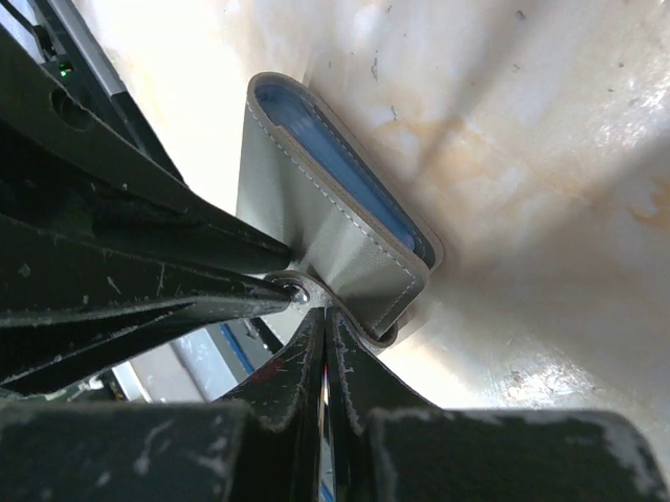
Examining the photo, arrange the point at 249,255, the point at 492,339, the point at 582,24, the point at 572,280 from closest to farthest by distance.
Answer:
the point at 582,24, the point at 572,280, the point at 492,339, the point at 249,255

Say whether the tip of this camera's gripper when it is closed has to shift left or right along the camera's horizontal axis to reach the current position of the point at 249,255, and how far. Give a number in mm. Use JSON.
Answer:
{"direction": "left", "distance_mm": 24}

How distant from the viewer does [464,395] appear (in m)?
0.14

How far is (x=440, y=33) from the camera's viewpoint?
0.301 ft

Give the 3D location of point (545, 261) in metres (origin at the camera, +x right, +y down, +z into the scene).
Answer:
(0.044, 0.002, 0.094)

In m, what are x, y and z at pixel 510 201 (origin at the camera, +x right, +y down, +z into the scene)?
(0.037, -0.010, 0.095)

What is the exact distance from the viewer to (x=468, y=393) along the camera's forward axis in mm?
136

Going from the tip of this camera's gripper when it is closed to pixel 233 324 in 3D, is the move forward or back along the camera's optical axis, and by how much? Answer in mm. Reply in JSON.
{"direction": "forward", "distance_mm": 183}

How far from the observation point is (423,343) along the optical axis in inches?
5.69

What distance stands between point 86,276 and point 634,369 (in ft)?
0.36

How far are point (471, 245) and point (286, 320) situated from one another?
86mm

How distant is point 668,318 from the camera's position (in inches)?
3.08

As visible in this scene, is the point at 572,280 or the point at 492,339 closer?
the point at 572,280

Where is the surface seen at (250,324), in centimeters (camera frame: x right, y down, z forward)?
(-5.6, 4.9, 30.2)

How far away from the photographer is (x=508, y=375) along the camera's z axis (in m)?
0.12

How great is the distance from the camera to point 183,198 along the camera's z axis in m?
0.12

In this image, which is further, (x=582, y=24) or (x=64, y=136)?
(x=64, y=136)

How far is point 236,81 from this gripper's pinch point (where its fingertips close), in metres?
0.10

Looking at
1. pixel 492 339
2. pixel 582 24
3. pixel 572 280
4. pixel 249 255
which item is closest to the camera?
pixel 582 24

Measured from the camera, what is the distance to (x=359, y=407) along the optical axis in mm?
73

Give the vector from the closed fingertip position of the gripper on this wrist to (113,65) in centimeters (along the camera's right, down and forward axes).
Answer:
(-15.1, -15.0, 16.5)

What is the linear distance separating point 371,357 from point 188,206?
6.1 centimetres

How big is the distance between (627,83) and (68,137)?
103mm

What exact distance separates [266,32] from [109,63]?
0.26 m

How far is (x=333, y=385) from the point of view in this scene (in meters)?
0.09

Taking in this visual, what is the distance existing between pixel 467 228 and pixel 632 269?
0.04 m

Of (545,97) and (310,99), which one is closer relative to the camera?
(545,97)
